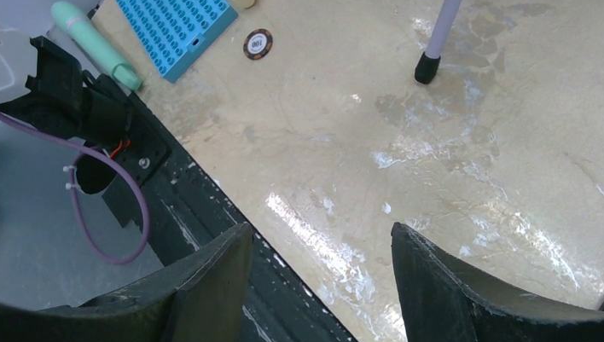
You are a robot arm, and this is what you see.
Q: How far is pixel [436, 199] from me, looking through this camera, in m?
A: 0.323 meters
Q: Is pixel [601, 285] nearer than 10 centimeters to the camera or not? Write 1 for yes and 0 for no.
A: 0
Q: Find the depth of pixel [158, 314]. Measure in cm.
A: 7.0 centimeters
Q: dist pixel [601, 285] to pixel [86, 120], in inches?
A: 20.9 inches
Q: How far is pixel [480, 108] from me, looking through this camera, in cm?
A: 32.5 centimeters
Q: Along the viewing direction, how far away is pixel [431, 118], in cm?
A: 34.3 centimeters
